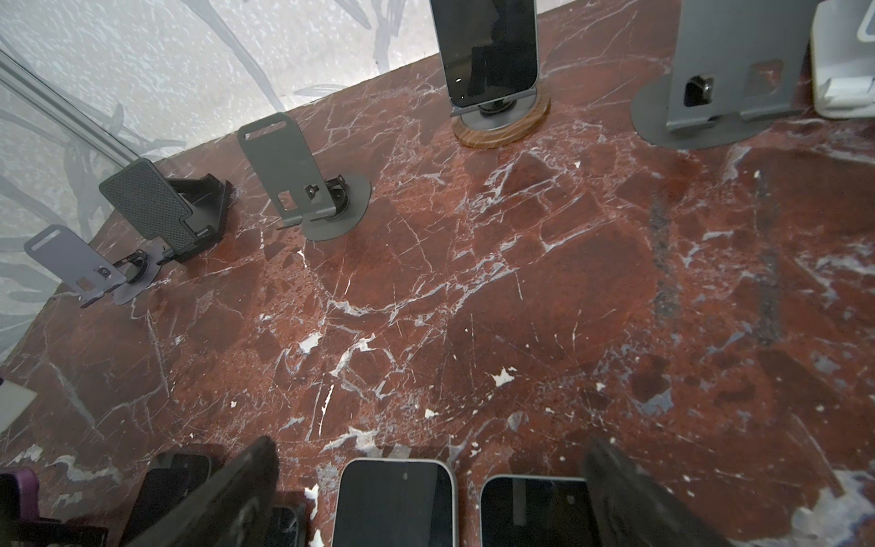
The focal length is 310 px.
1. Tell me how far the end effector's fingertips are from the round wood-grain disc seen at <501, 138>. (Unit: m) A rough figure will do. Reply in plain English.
From the fingertips, the distance to the round wood-grain disc seen at <501, 138> comes to 0.26 m.
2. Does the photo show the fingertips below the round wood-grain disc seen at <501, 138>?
Yes.
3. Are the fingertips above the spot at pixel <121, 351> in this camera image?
No.
